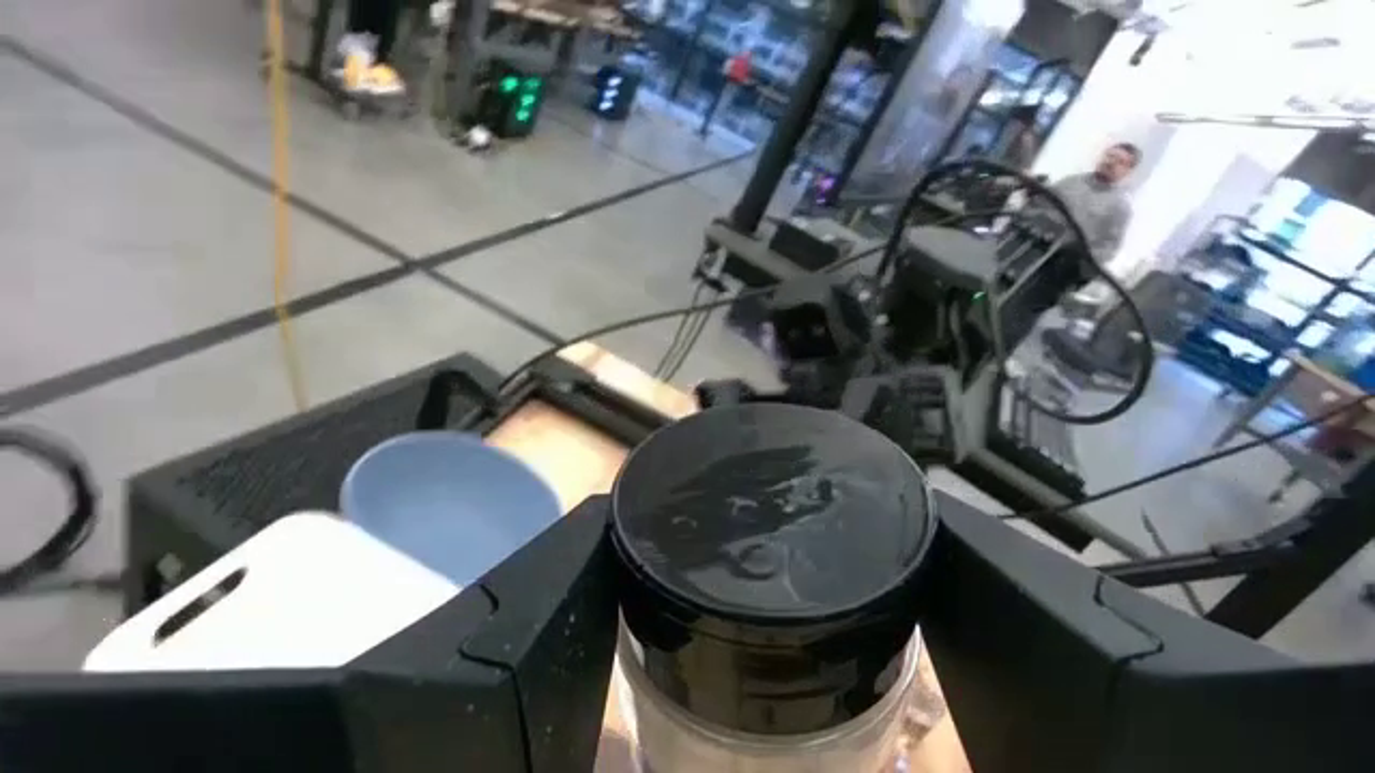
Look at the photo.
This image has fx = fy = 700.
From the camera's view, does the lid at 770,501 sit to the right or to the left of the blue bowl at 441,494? Right.
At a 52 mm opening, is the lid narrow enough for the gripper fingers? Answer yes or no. Yes.
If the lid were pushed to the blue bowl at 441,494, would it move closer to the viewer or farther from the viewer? Farther.
